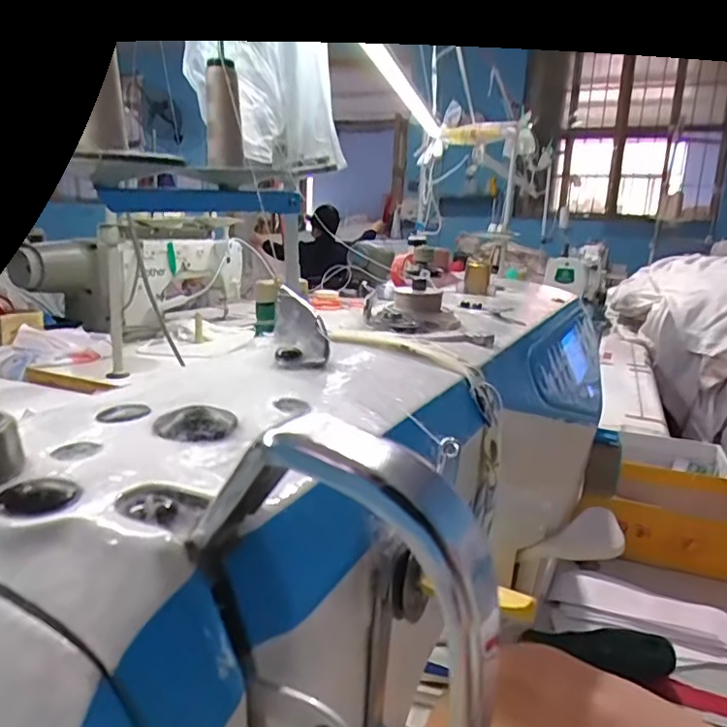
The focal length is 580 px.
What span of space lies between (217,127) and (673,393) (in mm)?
1287

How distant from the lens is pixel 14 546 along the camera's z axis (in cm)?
7.4

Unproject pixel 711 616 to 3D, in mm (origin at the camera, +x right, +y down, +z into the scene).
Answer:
(242, 176, 402)

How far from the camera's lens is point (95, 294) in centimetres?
115.3

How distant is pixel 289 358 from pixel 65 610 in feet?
0.32

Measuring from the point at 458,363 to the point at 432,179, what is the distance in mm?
1991

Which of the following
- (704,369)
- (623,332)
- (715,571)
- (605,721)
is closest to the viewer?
(605,721)

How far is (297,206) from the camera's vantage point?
2.121 ft

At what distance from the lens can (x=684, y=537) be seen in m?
0.45

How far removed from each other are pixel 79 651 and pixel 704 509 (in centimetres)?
56.4

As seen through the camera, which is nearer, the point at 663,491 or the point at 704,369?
the point at 663,491

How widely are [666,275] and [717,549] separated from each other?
1.30 meters

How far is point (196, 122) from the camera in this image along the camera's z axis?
57.3 centimetres

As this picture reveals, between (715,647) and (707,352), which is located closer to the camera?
(715,647)

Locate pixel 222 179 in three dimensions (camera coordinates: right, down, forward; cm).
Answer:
(-14.0, -18.3, 57.5)

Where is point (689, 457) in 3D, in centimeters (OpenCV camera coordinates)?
(33.7, 9.7, 59.6)

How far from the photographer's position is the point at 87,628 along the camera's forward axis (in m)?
0.07

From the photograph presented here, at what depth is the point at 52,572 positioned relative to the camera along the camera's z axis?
73 mm

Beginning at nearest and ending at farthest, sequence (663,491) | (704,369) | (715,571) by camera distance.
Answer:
(715,571)
(663,491)
(704,369)

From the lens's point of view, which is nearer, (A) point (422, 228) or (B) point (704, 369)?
(B) point (704, 369)

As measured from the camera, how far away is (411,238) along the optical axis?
82.73 inches

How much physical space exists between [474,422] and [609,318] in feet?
5.68

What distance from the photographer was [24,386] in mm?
978
